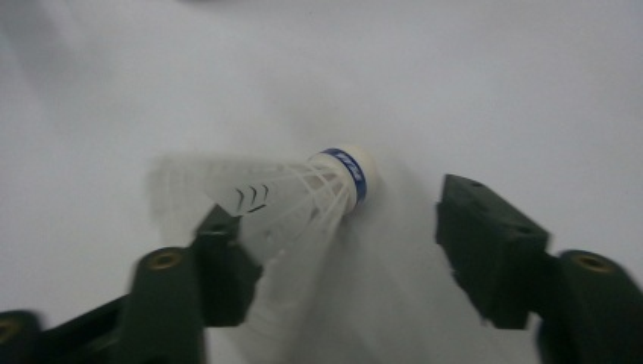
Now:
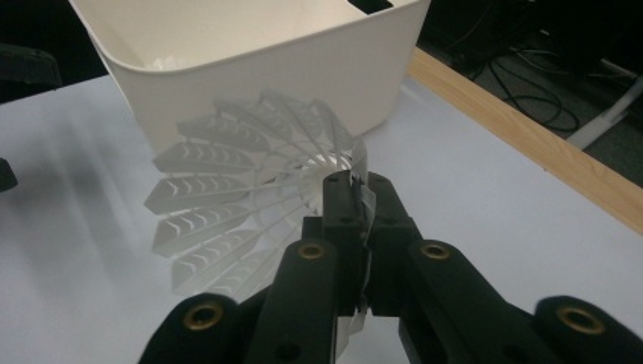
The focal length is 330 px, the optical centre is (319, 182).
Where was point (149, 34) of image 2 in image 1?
out of view
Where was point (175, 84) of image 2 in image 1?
out of view
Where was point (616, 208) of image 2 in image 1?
out of view
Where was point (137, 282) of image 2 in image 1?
[82, 98]
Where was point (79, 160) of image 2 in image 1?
out of view
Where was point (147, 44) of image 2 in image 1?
out of view
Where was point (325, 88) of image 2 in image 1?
out of view
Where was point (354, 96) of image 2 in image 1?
out of view
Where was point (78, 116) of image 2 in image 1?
out of view
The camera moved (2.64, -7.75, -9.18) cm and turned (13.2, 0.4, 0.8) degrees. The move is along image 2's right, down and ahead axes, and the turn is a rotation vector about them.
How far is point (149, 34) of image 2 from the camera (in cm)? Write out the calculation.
Same point in image 1: out of view, so can't triangulate
Estimated depth ≈ 31.2 cm
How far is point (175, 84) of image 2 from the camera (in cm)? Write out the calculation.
Same point in image 1: out of view, so can't triangulate
Estimated depth ≈ 17.6 cm
